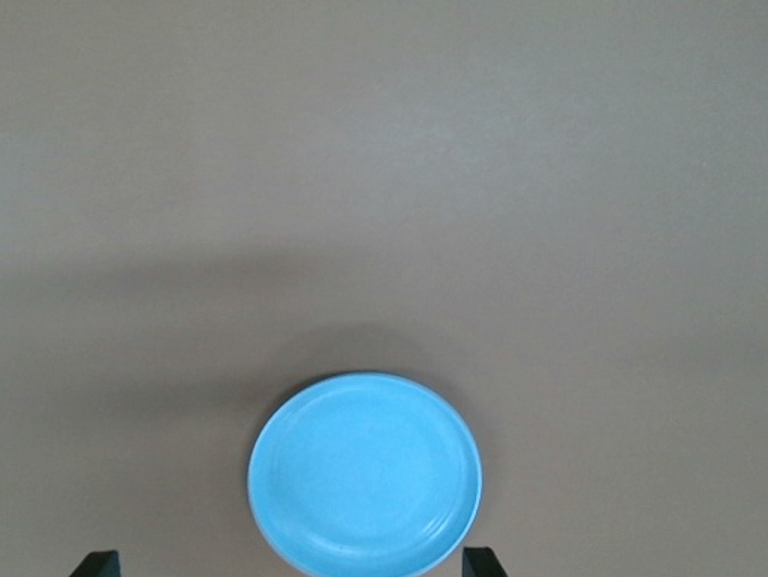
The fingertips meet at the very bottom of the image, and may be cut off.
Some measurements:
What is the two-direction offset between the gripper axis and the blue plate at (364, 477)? 0.045 m right and 0.094 m down
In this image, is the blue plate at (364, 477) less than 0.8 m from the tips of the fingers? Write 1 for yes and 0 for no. 1
